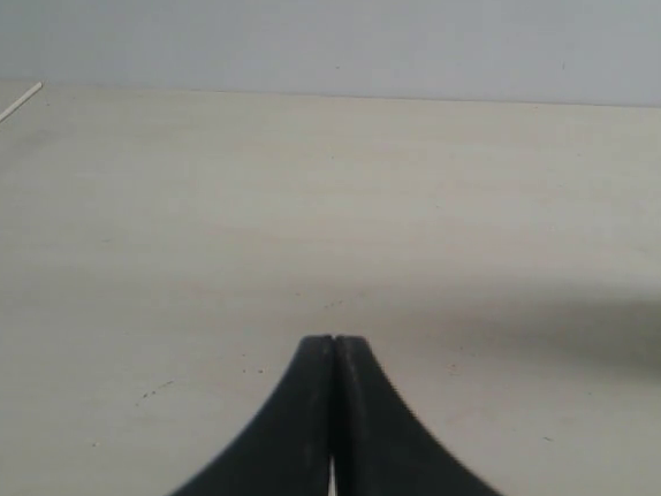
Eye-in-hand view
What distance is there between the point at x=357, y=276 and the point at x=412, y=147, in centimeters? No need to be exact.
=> 21
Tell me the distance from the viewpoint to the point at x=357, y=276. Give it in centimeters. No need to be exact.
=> 41
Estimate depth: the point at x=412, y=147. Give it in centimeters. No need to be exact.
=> 57
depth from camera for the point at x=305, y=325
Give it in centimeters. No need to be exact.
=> 37
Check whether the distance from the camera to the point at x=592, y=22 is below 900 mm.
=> Yes.
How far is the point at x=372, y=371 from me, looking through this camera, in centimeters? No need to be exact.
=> 10
